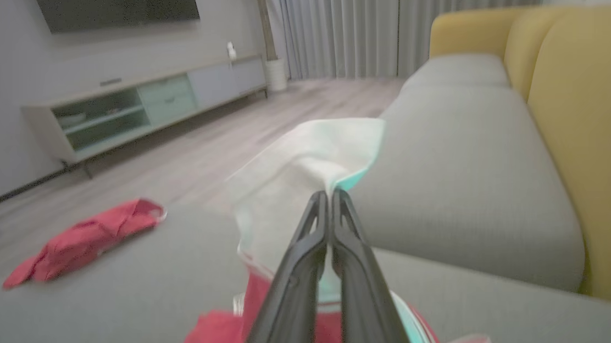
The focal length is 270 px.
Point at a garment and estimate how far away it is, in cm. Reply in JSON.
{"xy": [73, 248], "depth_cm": 44.8}
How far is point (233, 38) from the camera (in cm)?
310.2
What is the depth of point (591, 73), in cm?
61.7
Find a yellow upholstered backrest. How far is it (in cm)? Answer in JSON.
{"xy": [603, 96], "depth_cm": 53.9}
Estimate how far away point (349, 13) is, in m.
3.423
